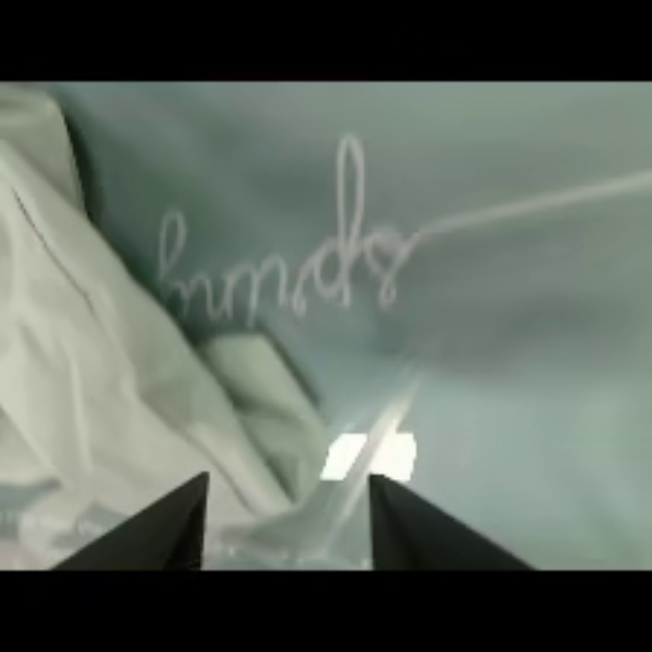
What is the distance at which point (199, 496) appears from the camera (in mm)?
175

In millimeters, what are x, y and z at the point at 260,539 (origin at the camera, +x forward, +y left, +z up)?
(276, 9, -74)

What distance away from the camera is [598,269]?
0.155 metres

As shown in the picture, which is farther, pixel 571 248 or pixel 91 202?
pixel 91 202

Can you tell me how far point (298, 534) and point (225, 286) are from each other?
4.07 inches

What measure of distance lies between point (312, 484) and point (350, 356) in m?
0.056

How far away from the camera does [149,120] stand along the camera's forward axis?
0.205 metres

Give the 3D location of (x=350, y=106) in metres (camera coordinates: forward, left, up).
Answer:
(0.169, -0.017, 0.065)

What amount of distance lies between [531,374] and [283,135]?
3.65 inches

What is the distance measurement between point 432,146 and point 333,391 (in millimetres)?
84

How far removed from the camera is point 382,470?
0.724ft

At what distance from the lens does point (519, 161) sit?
6.04 inches

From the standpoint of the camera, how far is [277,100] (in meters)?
0.179

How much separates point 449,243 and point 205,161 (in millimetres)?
78

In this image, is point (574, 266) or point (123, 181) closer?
point (574, 266)

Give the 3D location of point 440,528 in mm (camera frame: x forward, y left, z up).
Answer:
(152, -36, -38)

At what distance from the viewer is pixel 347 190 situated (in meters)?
0.180

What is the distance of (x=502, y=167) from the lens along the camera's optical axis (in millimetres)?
156

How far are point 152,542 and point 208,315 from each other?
0.104 m

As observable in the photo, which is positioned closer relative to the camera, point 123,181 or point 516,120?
point 516,120

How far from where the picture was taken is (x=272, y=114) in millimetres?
182
